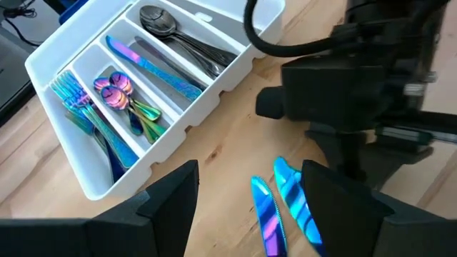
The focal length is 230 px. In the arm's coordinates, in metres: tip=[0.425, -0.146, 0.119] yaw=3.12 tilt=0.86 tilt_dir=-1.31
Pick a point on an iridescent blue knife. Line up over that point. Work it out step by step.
Iridescent blue knife: at (270, 221)
Where the gripper would land: (282, 208)
Error right in the picture ≈ -0.012 m
Error up in the picture ≈ -0.012 m
Picture right, in the arm's axes = (cos(yaw), sin(yaw)) = (cos(3.12), sin(3.12)) = (-1.000, 0.022)
Picture up, in the arm's axes = (-sin(yaw), cos(yaw)) = (-0.022, -1.000)
Move = error right * picture right + error up * picture up = -0.012 * (-1.000, 0.022) + (-0.012) * (-0.022, -1.000) = (0.012, 0.012) m
Goal = tip + move = (0.425, -0.146) + (0.012, 0.012) = (0.437, -0.134) m
Distance to move = sqrt(0.012^2 + 0.012^2) = 0.017 m
Lined up before the move (within 0.02 m)? 0.017 < 0.02, so yes
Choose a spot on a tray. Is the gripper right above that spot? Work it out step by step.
Tray: at (75, 52)
Where the gripper would land: (282, 208)
Error right in the picture ≈ -0.318 m
Error up in the picture ≈ 0.261 m
Picture right, in the arm's axes = (cos(yaw), sin(yaw)) = (cos(3.12), sin(3.12)) = (-1.000, 0.022)
Picture up, in the arm's axes = (-sin(yaw), cos(yaw)) = (-0.022, -1.000)
Move = error right * picture right + error up * picture up = -0.318 * (-1.000, 0.022) + 0.261 * (-0.022, -1.000) = (0.312, -0.268) m
Goal = tip + move = (0.425, -0.146) + (0.312, -0.268) = (0.737, -0.414) m
Distance to move = sqrt(0.312^2 + (-0.268)^2) = 0.411 m
Lined up (within 0.02 m)? 0.411 >= 0.02, so no
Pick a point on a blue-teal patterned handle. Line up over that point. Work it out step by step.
Blue-teal patterned handle: at (127, 157)
Where the gripper would land: (282, 208)
Error right in the picture ≈ -0.175 m
Error up in the picture ≈ 0.063 m
Picture right, in the arm's axes = (cos(yaw), sin(yaw)) = (cos(3.12), sin(3.12)) = (-1.000, 0.022)
Picture up, in the arm's axes = (-sin(yaw), cos(yaw)) = (-0.022, -1.000)
Move = error right * picture right + error up * picture up = -0.175 * (-1.000, 0.022) + 0.063 * (-0.022, -1.000) = (0.174, -0.067) m
Goal = tip + move = (0.425, -0.146) + (0.174, -0.067) = (0.599, -0.213) m
Distance to move = sqrt(0.174^2 + (-0.067)^2) = 0.186 m
Lined up before the move (within 0.02 m)? 0.186 >= 0.02, so no
